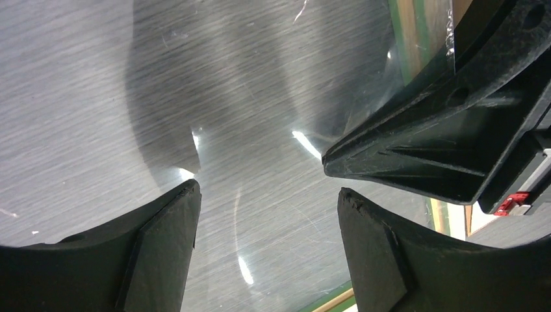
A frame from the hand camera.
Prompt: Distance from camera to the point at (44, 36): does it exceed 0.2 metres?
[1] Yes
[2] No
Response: 2

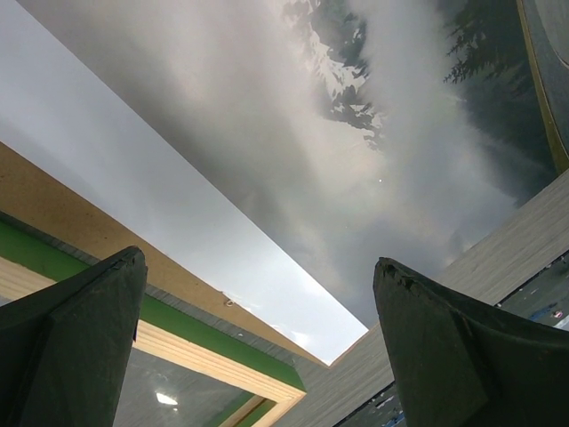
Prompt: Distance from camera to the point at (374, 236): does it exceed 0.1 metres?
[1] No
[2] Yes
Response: 2

